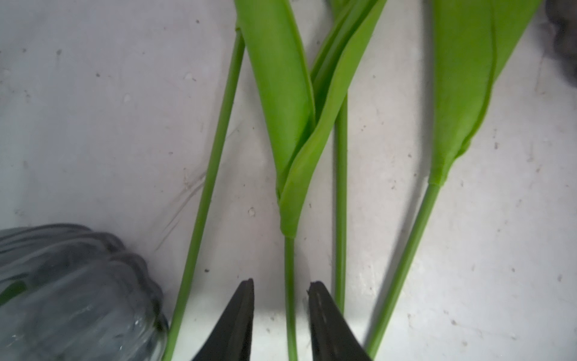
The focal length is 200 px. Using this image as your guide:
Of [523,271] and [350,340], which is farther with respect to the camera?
[523,271]

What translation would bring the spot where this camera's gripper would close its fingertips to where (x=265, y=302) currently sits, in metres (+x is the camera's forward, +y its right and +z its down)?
(0.010, -0.010, 0.010)

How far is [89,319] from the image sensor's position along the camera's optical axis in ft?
0.24

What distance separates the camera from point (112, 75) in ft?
0.34

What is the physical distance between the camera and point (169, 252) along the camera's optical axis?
0.351ft

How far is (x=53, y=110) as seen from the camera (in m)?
0.11

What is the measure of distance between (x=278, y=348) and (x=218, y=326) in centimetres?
5.8

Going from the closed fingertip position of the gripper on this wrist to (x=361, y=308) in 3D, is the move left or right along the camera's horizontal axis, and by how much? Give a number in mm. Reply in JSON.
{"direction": "right", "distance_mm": 39}

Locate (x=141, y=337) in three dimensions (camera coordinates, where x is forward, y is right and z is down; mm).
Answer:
(90, -63, 67)

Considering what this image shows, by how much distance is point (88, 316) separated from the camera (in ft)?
0.24

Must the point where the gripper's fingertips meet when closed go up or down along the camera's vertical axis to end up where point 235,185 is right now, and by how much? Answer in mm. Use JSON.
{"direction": "up", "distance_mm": 47}

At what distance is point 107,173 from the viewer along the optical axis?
0.350 feet

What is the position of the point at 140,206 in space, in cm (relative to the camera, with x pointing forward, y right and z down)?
(10.7, -7.6, 1.4)

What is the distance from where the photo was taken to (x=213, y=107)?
100mm

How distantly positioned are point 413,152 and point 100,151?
0.518 feet

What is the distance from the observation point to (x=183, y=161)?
0.10 m

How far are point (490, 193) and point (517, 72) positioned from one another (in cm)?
5.2

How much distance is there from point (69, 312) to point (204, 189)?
0.06 meters

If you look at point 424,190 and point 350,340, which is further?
point 424,190

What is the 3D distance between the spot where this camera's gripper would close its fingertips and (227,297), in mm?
33

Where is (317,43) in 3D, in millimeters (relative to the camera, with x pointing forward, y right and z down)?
(94, 16, -58)

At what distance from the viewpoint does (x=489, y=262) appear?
96 millimetres

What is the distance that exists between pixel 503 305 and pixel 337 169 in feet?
0.33

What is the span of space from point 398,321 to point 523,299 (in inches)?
2.31
